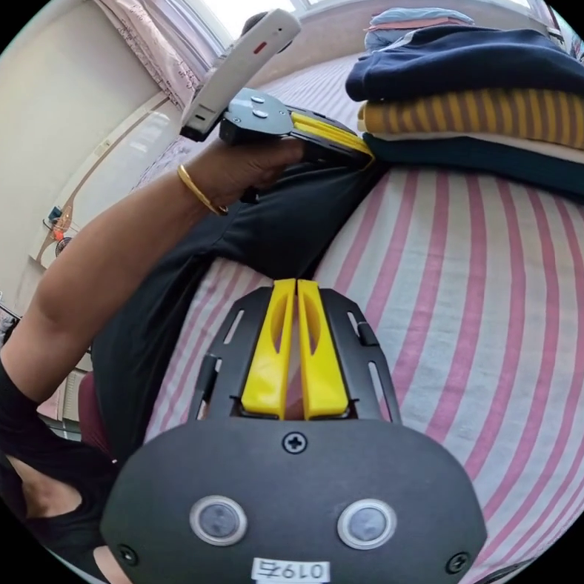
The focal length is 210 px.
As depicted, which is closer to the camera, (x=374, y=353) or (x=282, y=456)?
(x=282, y=456)

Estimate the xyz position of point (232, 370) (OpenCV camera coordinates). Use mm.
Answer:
(-21, 28, 70)

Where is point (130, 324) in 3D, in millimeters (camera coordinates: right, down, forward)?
(-340, 72, 356)

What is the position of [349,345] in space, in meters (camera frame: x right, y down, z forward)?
(0.023, 0.021, 0.078)

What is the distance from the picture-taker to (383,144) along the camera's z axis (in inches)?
7.27

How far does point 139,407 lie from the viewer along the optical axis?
235 millimetres

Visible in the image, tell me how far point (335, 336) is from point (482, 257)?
0.469ft

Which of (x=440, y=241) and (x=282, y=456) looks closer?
(x=282, y=456)

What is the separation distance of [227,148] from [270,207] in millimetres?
116

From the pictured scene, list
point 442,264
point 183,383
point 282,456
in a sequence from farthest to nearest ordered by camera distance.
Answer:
point 183,383 → point 442,264 → point 282,456

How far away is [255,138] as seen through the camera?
0.140 m

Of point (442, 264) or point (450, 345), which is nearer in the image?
point (450, 345)

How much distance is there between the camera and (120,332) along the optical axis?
37.3cm

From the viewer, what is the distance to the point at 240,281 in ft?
0.779

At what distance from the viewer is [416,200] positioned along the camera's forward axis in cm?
17.3

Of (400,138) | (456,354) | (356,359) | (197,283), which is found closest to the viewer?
(356,359)

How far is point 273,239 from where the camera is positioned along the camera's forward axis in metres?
0.231

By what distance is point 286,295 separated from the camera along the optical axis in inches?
4.20

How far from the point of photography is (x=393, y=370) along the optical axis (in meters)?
0.123

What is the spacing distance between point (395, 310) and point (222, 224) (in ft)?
0.889

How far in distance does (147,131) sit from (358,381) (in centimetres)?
230.3

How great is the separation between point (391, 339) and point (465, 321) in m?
0.055

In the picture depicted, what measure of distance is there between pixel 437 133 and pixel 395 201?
0.278ft
